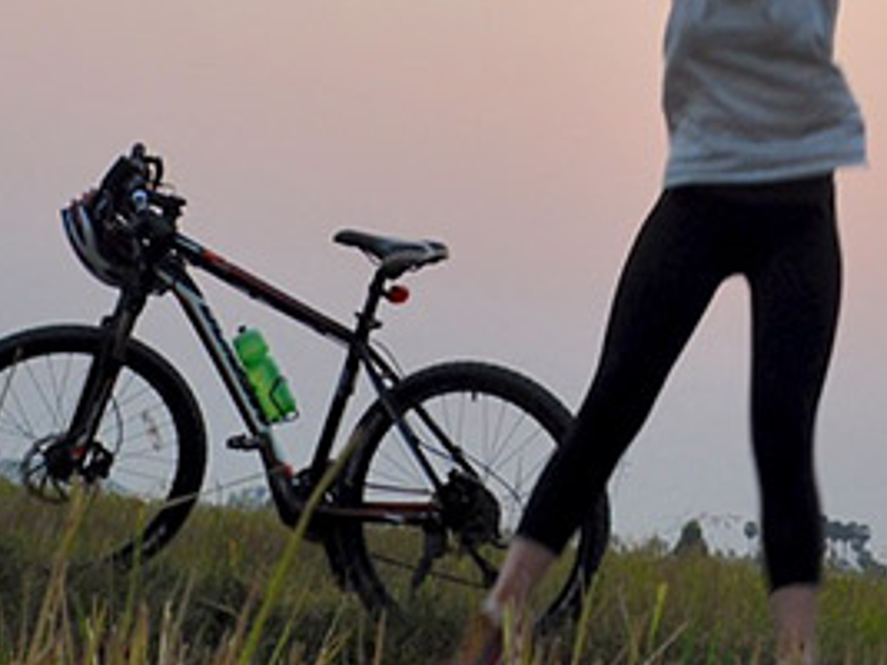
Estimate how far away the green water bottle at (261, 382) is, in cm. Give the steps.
Opposite edges: (239, 327), (287, 422)
Actual size ~ 33.3 cm
Apparent size = sqrt((287 - 239)**2 + (422 - 327)**2) = 106 px
Focal length ~ 2450 px
Depth = focal length * actual size / apparent size = 2450 * 33.3 / 106 = 769.7 cm
